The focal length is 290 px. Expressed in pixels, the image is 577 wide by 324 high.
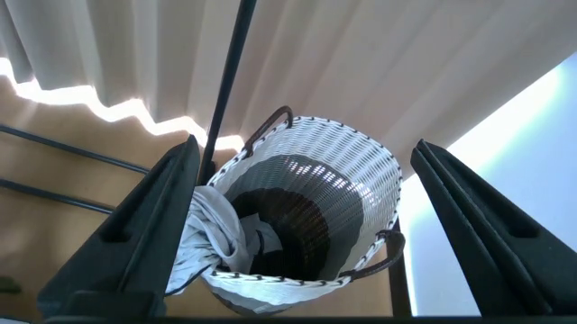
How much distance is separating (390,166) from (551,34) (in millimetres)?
496

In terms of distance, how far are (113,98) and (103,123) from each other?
3.56 inches

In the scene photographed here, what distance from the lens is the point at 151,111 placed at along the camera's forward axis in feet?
3.35

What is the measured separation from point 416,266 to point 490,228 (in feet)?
3.03

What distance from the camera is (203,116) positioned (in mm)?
1055

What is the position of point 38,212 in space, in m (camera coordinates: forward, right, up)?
(0.774, -0.669, -0.130)

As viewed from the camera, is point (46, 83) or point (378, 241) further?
point (46, 83)

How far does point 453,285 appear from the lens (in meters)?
0.80

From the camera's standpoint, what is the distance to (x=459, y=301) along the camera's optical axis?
0.77 m

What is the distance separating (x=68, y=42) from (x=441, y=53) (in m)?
1.03

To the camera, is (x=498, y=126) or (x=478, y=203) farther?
(x=498, y=126)

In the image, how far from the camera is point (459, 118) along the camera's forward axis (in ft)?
2.89

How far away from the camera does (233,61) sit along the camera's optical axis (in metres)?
0.56

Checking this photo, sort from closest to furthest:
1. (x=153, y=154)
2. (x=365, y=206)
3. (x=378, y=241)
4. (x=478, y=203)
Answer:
(x=478, y=203)
(x=378, y=241)
(x=365, y=206)
(x=153, y=154)

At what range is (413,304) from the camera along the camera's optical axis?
2.960 ft

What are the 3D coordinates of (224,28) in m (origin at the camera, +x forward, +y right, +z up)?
(0.782, -0.172, 0.365)

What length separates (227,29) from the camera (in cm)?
78.4

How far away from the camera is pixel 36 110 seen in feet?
2.99

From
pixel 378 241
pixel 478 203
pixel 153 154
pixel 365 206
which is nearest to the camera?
pixel 478 203

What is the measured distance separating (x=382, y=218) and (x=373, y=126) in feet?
1.49

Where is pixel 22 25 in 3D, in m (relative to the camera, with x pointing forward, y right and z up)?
(0.775, -0.713, 0.374)

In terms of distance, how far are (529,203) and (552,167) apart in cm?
9.7

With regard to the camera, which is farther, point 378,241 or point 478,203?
point 378,241
